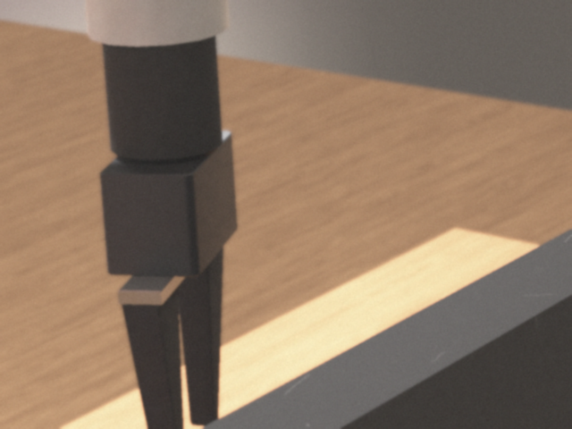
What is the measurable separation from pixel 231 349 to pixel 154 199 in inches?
43.69

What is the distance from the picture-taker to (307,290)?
470.3cm

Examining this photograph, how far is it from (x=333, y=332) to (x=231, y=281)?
2682 millimetres

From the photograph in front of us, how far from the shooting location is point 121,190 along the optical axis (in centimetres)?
96.2

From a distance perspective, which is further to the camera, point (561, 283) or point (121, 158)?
point (121, 158)

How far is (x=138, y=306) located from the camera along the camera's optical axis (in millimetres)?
955

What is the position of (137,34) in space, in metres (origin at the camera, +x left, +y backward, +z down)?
(0.057, -0.947, -0.070)

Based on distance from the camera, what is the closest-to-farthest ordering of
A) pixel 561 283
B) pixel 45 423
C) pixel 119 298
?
pixel 561 283, pixel 119 298, pixel 45 423

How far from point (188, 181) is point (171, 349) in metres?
0.069

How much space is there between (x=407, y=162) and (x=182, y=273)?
14.779 ft

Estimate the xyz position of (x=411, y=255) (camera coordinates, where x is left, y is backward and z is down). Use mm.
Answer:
(-116, -2268, 38)

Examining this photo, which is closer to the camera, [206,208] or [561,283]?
[561,283]

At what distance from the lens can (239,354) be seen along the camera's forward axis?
205.1 cm

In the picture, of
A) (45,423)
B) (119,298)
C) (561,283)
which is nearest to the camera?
(561,283)

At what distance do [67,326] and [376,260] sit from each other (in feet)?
2.167

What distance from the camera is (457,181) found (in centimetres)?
530.9

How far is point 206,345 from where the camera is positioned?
1.035 meters

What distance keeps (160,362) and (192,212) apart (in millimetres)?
61

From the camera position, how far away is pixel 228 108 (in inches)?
233.25

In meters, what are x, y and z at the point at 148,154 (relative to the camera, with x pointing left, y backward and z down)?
(0.054, -0.966, -0.024)

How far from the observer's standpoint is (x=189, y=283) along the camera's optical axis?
1028 mm

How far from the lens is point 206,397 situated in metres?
1.042

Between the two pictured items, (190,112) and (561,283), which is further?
(190,112)
